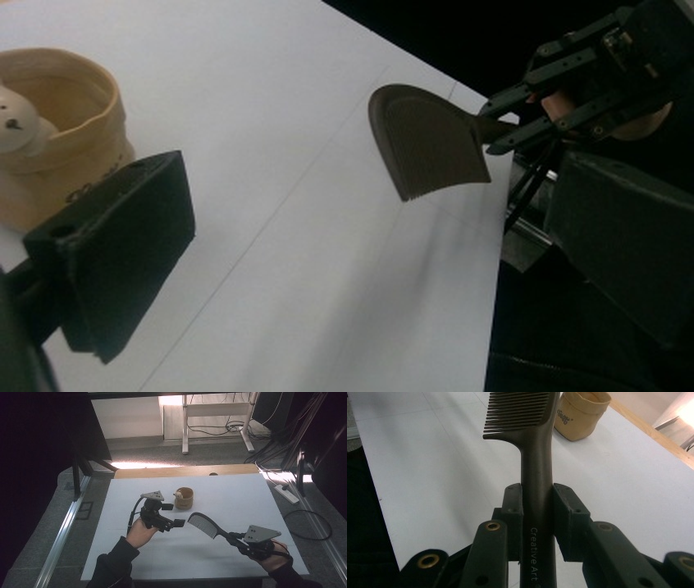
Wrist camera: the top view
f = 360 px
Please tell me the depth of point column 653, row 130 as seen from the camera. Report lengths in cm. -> 29.5 centimetres
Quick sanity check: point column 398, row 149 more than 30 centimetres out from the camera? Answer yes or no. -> no
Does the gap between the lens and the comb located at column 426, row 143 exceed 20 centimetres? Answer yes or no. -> no
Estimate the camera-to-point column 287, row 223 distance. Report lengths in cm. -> 28.1 centimetres
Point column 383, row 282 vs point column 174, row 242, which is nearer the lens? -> point column 174, row 242
